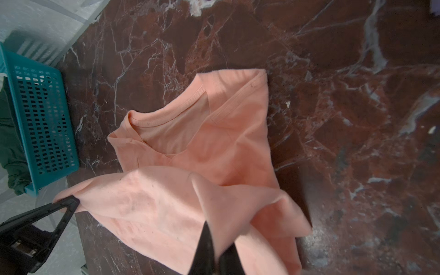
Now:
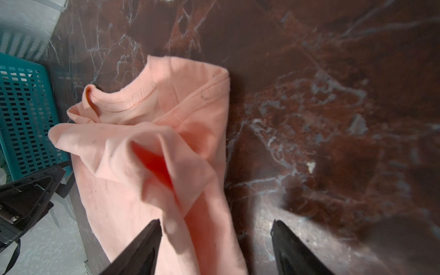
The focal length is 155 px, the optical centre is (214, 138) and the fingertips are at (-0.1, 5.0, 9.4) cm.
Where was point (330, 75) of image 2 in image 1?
[293, 53]
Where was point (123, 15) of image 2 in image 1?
[158, 25]
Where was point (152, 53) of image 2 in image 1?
[182, 50]
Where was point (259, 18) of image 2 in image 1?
[256, 26]
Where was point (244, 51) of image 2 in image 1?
[248, 44]
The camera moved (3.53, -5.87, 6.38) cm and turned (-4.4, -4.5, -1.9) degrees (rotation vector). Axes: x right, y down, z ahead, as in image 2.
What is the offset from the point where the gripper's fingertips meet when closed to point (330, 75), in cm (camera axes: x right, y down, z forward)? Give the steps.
Same point in image 1: (293, 53)
Lens distortion: small, but non-square pixels can throw off triangulation
Depth ≈ 7.7 cm
Right of the camera = (x - centre x) * depth / focal length = (330 - 214) * 7.7 / 155 = 5.8 cm
Down from the camera = (y - centre y) * depth / focal length = (75 - 138) * 7.7 / 155 = -3.1 cm
Offset = (right, down, depth) - fingertips = (5.8, -3.1, 7.7) - (-0.1, 5.0, 9.4) = (5.9, -8.1, -1.7) cm
Is that point where the fingertips would close? no
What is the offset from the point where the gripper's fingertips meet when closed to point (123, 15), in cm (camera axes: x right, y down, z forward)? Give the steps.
Same point in image 1: (158, 25)
Lens distortion: small
Corrected for the turn = (158, 25) rotated by (4.4, 4.5, 1.9) degrees = (172, 7)
Disparity in x = 172 - 123 = 49 px
Pixels from centre = 172 - 214 = -42 px
Depth = (focal length * move right - pixels from centre * move ahead) / disparity = (155 * 3.53 - (-42) * 6.38) / 49 = (547.15 - (-267.96)) / 49 = 815.11 / 49 = 16.6 cm
Right of the camera ≈ -9.7 cm
Down from the camera ≈ -12.4 cm
Offset = (right, down, depth) - fingertips = (-9.7, -12.4, 16.6) - (-0.1, 5.0, 9.4) = (-9.6, -17.4, 7.2) cm
Is that point where the fingertips would close? no
